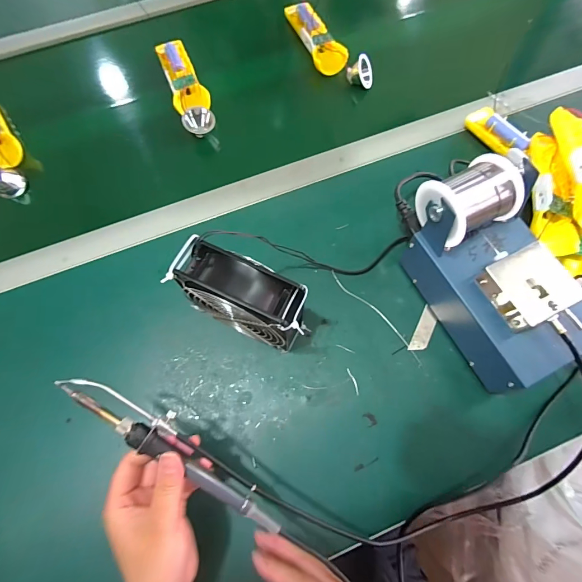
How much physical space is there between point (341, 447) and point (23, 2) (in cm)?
107.5

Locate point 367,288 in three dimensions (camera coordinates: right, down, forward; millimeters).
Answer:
(95, -3, 425)

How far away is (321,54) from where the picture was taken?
1.740 feet

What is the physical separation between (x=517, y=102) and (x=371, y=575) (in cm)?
66.9

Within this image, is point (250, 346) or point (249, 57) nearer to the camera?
point (250, 346)

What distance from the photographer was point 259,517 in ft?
0.948

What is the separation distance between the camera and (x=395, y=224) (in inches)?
17.31

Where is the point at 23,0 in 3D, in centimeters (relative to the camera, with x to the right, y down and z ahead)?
(-57.3, -62.4, 74.1)

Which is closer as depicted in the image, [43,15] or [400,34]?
[43,15]

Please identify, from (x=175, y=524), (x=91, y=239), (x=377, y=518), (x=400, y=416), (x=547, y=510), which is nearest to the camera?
(x=175, y=524)

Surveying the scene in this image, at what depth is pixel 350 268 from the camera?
430 mm

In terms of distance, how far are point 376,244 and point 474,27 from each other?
41.01 inches

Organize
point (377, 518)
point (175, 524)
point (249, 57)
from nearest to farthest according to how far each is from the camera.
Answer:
point (175, 524), point (377, 518), point (249, 57)

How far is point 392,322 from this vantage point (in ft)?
1.337

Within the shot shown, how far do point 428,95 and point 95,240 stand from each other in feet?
3.992

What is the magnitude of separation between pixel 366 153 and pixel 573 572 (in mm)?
837

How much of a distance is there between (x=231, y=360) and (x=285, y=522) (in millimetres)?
169

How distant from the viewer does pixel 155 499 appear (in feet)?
0.874

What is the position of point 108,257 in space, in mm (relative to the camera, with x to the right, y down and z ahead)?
(-238, -44, 451)

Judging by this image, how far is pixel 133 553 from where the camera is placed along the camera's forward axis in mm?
254

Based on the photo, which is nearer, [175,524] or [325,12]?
[175,524]

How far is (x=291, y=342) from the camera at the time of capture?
39.6cm

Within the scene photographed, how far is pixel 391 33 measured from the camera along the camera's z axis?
1.134 metres
